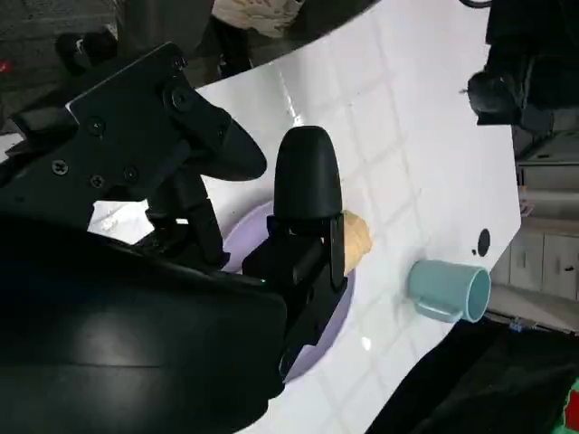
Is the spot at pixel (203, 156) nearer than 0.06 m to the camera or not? no
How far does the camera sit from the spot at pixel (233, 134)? 0.114 m
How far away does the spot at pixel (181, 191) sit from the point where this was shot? 0.126 m
